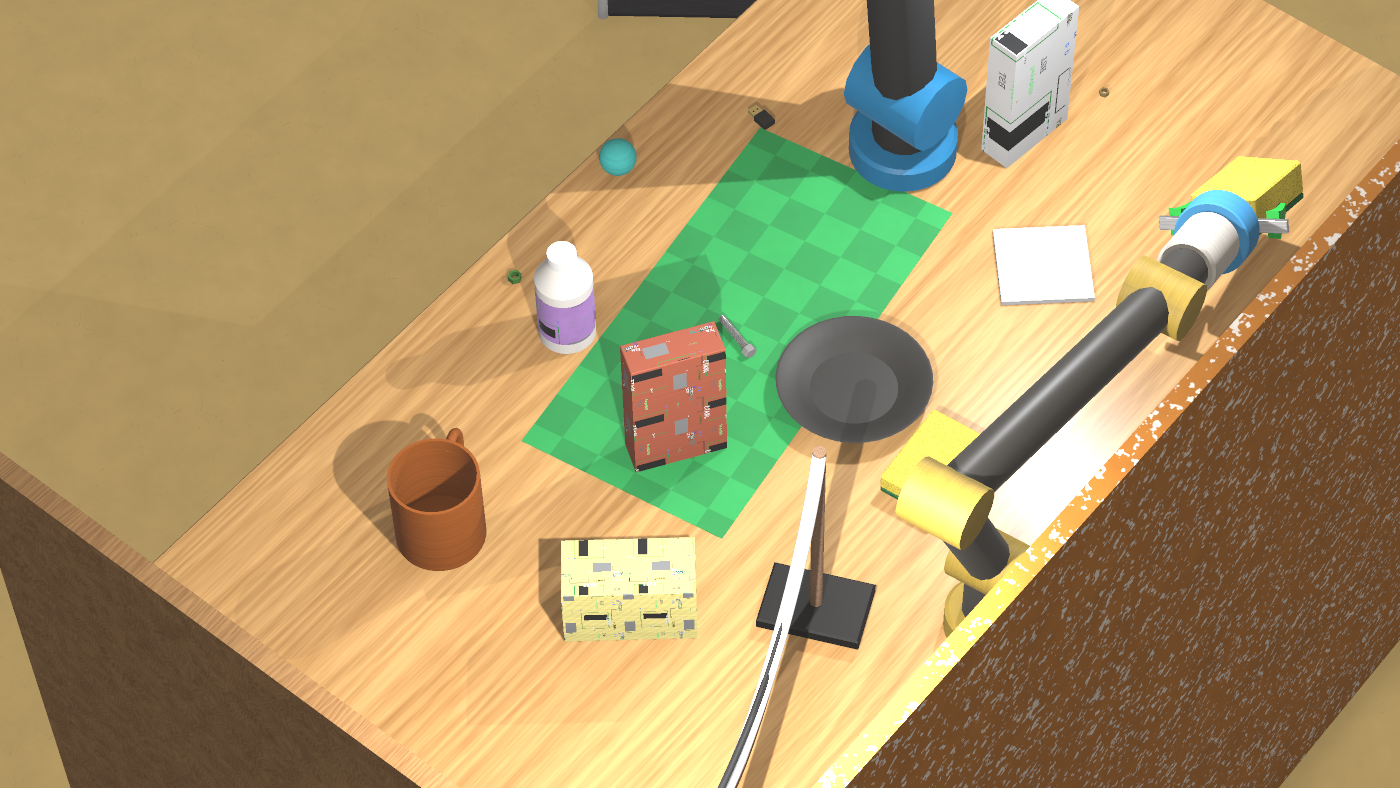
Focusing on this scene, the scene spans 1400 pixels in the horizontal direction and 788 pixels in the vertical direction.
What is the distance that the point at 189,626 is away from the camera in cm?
301.2

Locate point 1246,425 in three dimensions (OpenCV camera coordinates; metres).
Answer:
(0.484, 0.028, 3.122)

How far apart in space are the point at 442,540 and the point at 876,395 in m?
0.475

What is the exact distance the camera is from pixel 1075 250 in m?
3.659

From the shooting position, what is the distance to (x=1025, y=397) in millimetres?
3167

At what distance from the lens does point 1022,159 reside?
373.9 cm

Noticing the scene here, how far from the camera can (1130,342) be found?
325.1 centimetres

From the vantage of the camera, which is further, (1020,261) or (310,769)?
(1020,261)

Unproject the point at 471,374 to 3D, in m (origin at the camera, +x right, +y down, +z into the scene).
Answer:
(-0.232, -0.020, 3.583)

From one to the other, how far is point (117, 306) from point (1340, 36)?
5.451 feet

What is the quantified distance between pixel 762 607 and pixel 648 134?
0.620 meters

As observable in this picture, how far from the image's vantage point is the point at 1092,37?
151.15 inches

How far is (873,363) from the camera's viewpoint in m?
3.579

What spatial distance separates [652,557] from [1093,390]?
17.98 inches

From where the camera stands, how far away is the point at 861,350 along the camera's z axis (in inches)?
141.22

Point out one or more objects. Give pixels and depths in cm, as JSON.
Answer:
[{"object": "ball", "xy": [617, 157], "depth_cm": 370.4}, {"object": "plate", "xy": [854, 379], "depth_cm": 356.7}]

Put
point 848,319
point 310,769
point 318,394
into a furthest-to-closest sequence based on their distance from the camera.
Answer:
point 318,394 → point 848,319 → point 310,769

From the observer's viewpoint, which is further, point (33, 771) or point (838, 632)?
point (33, 771)
